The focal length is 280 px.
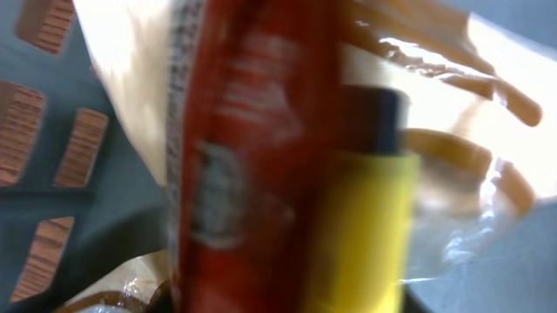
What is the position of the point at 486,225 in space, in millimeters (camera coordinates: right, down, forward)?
(60, 20, 81)

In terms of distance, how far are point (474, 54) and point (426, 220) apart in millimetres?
54

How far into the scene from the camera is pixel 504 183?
8.2cm

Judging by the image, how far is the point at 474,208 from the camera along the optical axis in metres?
0.08

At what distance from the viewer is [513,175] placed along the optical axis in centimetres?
8.2

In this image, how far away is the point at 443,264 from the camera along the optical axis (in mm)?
81

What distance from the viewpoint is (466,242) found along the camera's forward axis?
8.1 centimetres

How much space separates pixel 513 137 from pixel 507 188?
0.02 metres

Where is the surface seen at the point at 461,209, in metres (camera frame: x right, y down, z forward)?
(0.052, 0.015, 0.081)

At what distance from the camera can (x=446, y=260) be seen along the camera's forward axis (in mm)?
81

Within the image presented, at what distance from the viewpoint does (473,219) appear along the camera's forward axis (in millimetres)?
81

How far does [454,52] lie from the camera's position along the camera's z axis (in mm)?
87

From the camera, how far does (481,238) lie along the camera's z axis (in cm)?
8.1

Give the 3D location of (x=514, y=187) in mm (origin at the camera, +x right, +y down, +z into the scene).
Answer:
(68, 9, 81)
